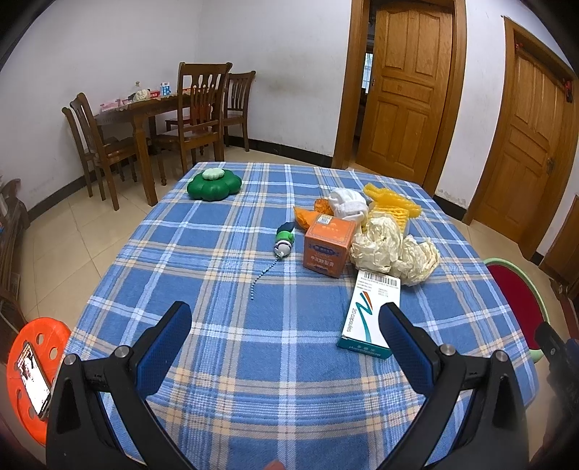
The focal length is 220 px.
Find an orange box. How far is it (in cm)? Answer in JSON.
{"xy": [328, 237], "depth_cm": 21.6}
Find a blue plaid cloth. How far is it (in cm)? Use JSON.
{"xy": [260, 385], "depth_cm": 14.5}
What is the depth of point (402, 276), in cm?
21.7
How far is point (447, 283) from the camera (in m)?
0.235
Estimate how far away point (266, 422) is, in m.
0.121
